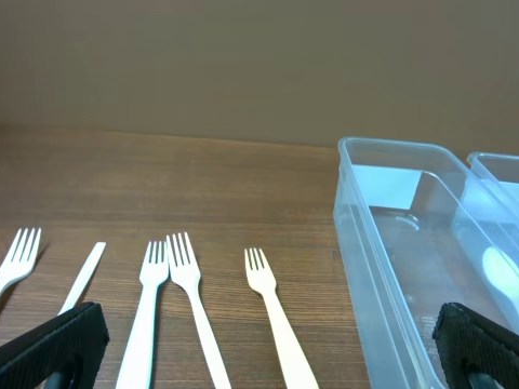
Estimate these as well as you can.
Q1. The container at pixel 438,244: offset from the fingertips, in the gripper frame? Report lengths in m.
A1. 0.194 metres to the right / 0.161 metres down / 0.274 metres forward.

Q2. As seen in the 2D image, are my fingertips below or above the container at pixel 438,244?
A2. Below.

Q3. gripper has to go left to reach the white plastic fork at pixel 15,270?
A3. Yes.

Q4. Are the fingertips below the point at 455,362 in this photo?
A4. No.

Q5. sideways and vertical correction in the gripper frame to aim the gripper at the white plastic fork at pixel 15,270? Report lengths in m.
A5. 0.239 metres to the left / 0.132 metres down.

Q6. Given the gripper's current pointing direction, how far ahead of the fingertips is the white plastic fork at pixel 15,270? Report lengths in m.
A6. 0.187 metres.

